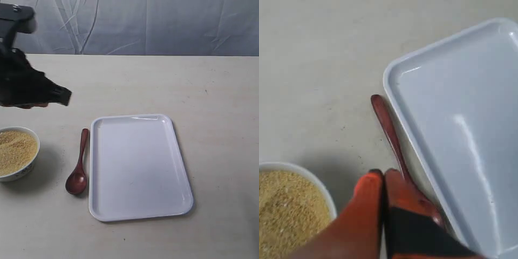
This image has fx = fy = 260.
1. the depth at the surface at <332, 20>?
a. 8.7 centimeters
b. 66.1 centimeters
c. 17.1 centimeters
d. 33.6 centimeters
d
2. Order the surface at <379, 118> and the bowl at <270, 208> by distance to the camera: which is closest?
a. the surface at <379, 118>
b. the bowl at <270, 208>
b
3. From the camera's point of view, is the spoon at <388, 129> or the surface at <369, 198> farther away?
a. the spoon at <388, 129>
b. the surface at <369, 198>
a
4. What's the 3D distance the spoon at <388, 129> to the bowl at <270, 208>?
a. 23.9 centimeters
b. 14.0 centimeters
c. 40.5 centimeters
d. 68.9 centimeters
b
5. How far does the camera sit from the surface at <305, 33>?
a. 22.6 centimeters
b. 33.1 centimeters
b
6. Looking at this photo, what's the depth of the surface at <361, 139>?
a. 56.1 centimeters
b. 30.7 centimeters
b
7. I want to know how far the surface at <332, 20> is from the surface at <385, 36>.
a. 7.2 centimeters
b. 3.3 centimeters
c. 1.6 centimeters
a
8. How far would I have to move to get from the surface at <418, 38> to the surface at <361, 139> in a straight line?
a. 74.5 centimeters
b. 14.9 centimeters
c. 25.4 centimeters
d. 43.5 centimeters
b
